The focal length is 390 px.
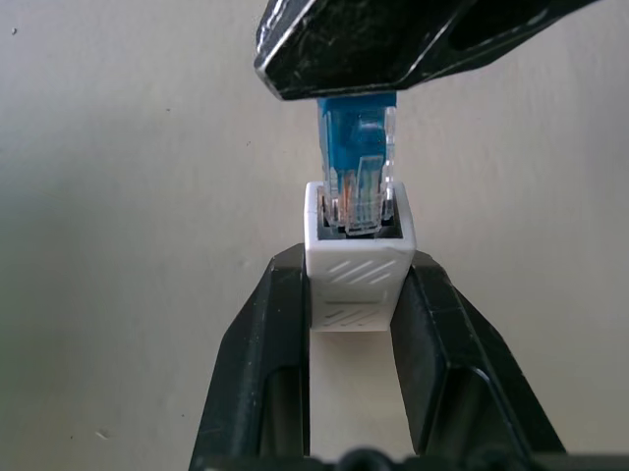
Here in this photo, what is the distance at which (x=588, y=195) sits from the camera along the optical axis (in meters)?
0.118

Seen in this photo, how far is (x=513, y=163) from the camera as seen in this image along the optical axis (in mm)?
118

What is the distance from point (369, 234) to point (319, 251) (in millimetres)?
11

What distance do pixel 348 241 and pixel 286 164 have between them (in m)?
0.043

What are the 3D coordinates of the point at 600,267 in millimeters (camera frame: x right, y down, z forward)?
(83, 9, 112)

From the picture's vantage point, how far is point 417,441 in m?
0.071

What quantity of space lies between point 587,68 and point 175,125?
136 mm

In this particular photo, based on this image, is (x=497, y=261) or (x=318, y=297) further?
(x=497, y=261)

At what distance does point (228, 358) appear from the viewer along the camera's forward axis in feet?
0.211

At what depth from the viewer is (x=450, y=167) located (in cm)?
11.6

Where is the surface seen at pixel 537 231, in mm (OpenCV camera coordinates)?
(65, -2, 113)

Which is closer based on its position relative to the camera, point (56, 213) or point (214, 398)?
point (214, 398)

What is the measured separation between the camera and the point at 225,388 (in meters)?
0.060

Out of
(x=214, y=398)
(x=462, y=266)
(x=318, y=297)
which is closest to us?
(x=214, y=398)

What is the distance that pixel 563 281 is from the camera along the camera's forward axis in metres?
0.109

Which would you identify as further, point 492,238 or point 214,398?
point 492,238

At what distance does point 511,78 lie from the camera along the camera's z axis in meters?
0.126

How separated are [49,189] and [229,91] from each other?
5.6cm

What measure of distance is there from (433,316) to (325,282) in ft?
0.075

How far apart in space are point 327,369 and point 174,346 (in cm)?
3.8

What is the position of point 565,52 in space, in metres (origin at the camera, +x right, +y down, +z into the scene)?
(0.086, -0.064, 0.131)

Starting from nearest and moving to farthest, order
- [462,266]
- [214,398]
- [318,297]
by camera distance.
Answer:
[214,398] → [318,297] → [462,266]

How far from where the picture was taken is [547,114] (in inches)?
4.88
